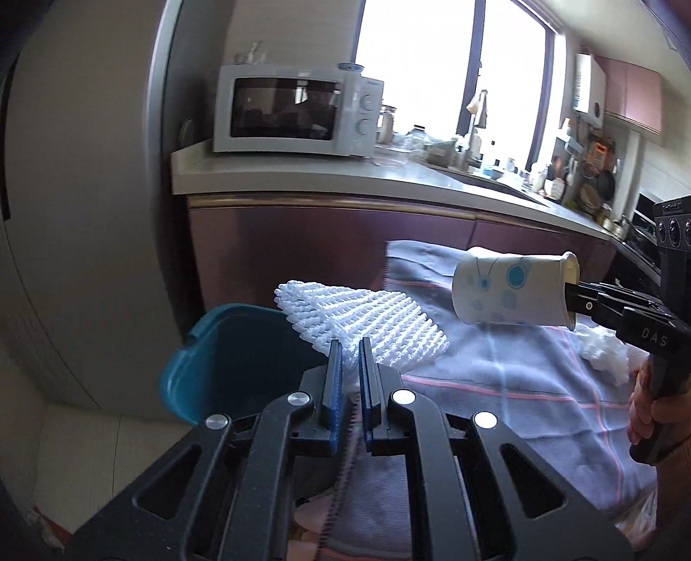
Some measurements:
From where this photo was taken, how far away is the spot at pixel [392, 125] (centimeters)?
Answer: about 84.5 cm
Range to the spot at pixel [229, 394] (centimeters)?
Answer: about 34.8 cm
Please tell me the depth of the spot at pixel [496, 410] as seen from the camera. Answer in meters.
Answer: about 0.194 m
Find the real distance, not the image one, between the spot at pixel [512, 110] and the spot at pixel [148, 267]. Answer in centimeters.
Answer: about 192.3 cm
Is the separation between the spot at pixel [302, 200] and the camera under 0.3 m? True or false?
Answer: false
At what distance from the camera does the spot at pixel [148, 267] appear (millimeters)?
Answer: about 400 mm
